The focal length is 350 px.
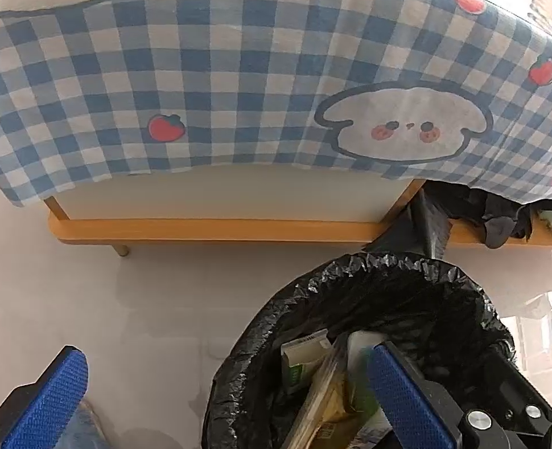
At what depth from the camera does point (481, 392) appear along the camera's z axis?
272mm

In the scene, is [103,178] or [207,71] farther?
[103,178]

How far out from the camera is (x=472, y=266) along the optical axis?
597 mm

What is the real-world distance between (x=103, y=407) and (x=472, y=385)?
1.547 feet

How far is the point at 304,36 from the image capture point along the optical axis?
155mm

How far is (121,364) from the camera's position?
441 millimetres

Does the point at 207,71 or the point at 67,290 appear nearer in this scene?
the point at 207,71

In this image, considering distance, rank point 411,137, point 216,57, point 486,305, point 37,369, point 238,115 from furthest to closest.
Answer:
point 37,369 > point 486,305 > point 411,137 > point 238,115 > point 216,57

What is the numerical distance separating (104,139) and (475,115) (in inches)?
9.68

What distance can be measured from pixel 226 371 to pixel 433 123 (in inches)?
8.67

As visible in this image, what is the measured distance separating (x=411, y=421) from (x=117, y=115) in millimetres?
206

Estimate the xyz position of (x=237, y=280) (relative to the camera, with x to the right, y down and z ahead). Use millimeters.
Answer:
(-58, 85, 528)

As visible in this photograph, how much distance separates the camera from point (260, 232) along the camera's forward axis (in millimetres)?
388

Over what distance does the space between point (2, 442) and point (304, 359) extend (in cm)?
37.8

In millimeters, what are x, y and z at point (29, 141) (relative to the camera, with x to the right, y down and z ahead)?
(-155, -57, 180)

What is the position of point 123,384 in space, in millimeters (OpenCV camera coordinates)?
(-214, 227, 427)

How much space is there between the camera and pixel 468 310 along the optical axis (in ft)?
0.908

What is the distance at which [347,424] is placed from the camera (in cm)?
34.2

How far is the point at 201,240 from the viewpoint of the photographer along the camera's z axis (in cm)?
37.9

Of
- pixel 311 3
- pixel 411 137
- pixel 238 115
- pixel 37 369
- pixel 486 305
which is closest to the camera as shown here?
pixel 311 3

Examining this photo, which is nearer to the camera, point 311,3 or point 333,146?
point 311,3

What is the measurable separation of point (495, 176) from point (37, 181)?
0.369m

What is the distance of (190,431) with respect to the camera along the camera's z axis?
16.24 inches
